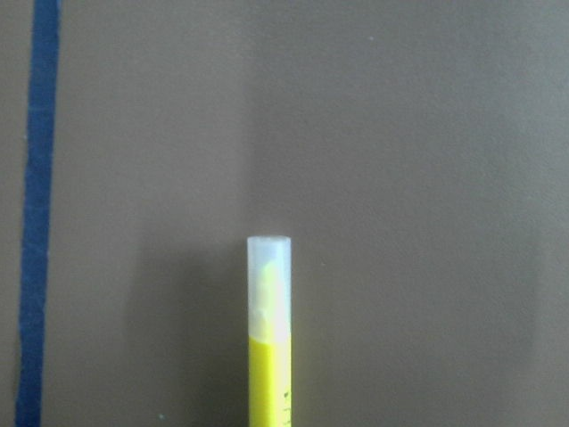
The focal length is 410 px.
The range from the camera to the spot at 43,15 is 14.8 centimeters.
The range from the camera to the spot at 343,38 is 15.1 centimeters.
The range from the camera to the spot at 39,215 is 15.5 centimeters.
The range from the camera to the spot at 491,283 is 16.0 centimeters.
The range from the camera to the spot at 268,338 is 14.8 centimeters.
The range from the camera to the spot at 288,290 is 15.3 centimeters.
